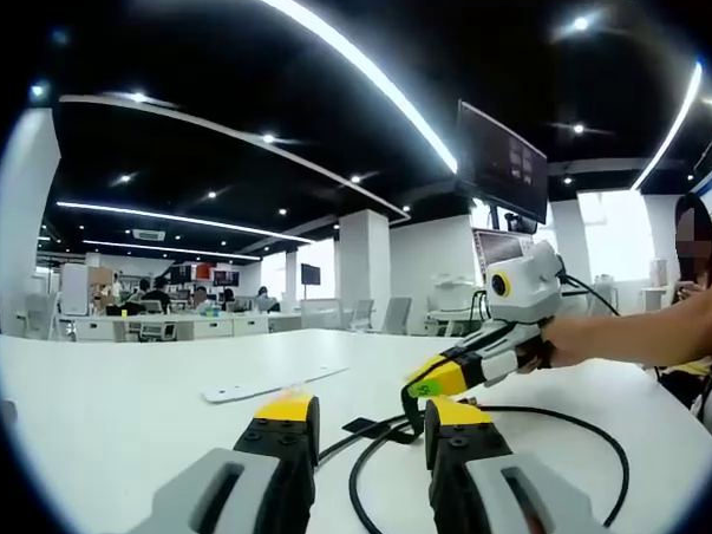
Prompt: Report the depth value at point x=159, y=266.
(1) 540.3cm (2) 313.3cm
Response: (1)

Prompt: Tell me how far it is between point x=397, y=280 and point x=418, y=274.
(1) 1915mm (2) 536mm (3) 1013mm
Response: (2)

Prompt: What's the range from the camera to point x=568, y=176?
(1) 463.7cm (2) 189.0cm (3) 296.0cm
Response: (3)

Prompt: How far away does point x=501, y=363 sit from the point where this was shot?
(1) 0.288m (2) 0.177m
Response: (2)

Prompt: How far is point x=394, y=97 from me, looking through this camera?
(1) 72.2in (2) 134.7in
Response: (1)

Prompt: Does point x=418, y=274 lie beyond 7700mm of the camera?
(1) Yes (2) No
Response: (2)

